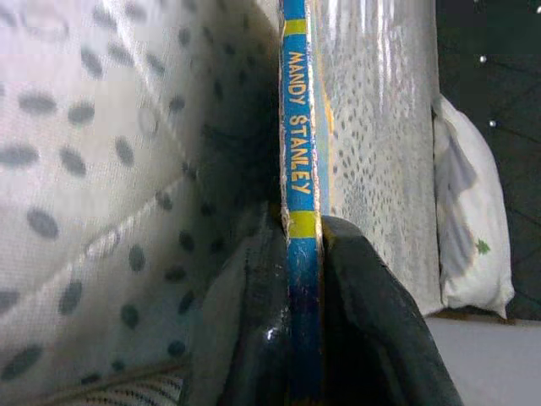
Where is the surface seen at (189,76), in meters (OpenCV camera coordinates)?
(-0.025, -0.039, 0.104)

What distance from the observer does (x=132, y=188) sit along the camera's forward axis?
0.087m

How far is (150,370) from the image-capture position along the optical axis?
0.088 meters

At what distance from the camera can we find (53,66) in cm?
7.3

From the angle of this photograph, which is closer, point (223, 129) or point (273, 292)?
point (273, 292)

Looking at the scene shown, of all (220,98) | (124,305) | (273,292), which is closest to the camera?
(273,292)

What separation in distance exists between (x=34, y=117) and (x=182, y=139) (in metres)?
0.038

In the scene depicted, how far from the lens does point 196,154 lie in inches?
4.09

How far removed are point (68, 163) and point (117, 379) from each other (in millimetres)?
52

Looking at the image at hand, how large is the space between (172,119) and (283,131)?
0.035 m

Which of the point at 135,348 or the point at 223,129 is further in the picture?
the point at 223,129

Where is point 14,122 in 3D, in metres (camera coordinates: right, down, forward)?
(-0.050, -0.016, 0.067)

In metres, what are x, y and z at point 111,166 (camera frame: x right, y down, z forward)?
(-0.039, -0.009, 0.083)

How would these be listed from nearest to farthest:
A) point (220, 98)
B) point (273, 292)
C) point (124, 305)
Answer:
point (273, 292), point (124, 305), point (220, 98)

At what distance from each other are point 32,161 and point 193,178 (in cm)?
4.1

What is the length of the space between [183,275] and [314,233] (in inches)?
1.71

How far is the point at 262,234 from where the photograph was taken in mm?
73

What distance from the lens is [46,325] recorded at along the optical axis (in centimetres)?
6.9

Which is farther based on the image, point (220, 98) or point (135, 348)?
point (220, 98)

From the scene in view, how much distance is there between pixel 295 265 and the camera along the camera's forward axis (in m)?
0.072

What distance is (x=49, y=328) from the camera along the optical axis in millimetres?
70

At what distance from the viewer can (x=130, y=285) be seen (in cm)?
8.4

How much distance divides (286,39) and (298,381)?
0.281ft
